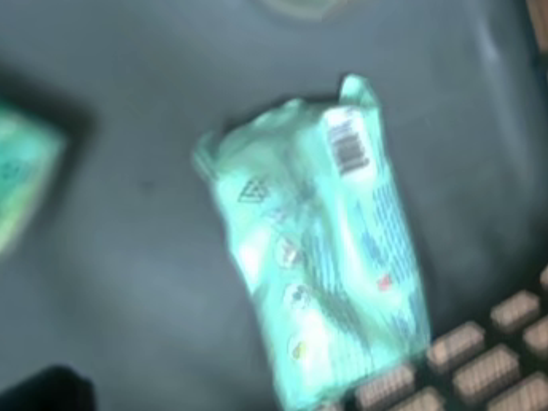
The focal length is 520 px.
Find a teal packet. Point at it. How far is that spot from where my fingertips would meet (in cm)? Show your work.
Where the fingertips would meet: pixel (320, 398), depth ~ 9.5 cm
Teal packet: pixel (295, 171), depth ~ 20.5 cm
Ahead = object depth - fingertip depth = 20.5 - 9.5 = 11.0 cm
Right of the fingertips ~ -1.1 cm
Down from the fingertips ~ -5.1 cm
Distance = sqrt(ahead**2 + right**2 + down**2) = sqrt(11.0**2 + (-1.1)**2 + (-5.1)**2) = 12.2 cm
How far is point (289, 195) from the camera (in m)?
0.20
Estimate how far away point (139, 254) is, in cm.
20.8
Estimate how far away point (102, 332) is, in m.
0.21
